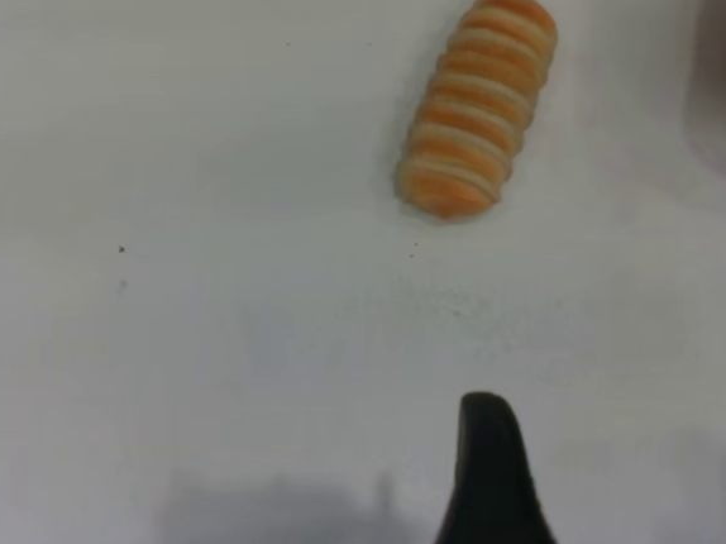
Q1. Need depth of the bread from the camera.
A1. 44.8 centimeters

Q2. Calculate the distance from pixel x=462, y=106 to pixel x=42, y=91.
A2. 25.2 centimeters

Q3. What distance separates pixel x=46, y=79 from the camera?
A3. 47.4 centimeters

